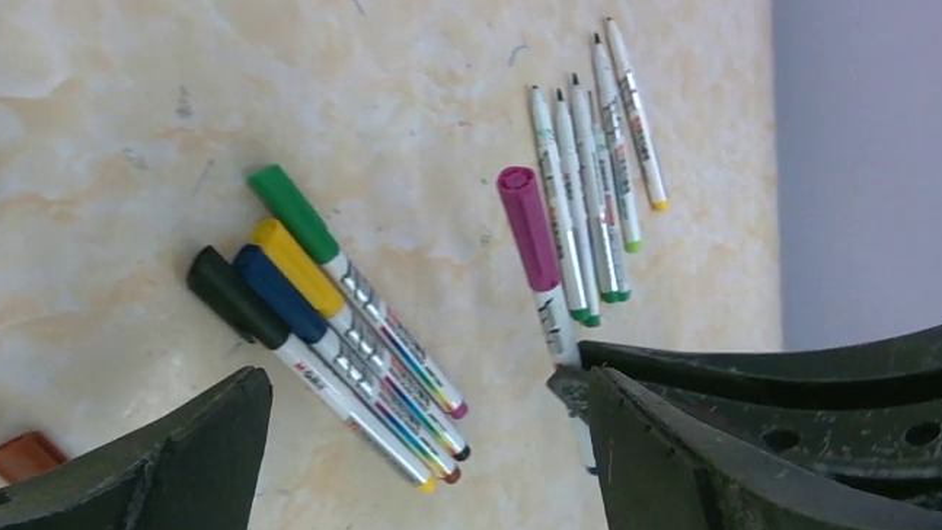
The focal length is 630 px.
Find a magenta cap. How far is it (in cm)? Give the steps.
Location: (517, 178)
Edge pixels: (511, 166), (551, 287)
Size in the image = sqrt((551 - 511)^2 + (287 - 166)^2) = 127 px
Actual size: about 4.2 cm
Depth = focal length * actual size / size in the image = 630 * 4.2 / 127 = 20.8 cm
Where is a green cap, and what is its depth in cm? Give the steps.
Location: (272, 185)
Edge pixels: (260, 170), (330, 258)
Size in the image = sqrt((330 - 260)^2 + (258 - 170)^2) = 112 px
Actual size: about 4.0 cm
Depth = focal length * actual size / size in the image = 630 * 4.0 / 112 = 22.5 cm
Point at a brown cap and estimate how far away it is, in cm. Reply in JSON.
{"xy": [28, 455], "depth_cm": 16.6}
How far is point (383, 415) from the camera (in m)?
0.254
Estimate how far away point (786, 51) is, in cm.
65.3
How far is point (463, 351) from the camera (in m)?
0.299
